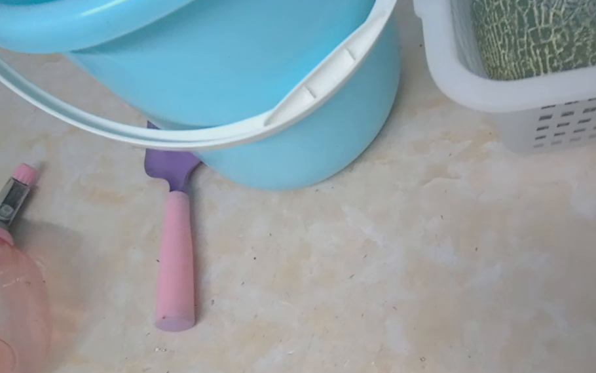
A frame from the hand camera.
The blue bucket at [249, 62] appears at a camera distance of 8.3 inches.
The estimated depth of the spot at [209, 177] from the camera is 14.8 inches.
From the lens, the spot at [133, 207] is about 15.7 inches away.
The distance between the lens and the spot at [526, 201] is 10.1 inches.
Along the optical axis, the spot at [46, 350] is offset behind the spot at [121, 78] by 5.1 inches.
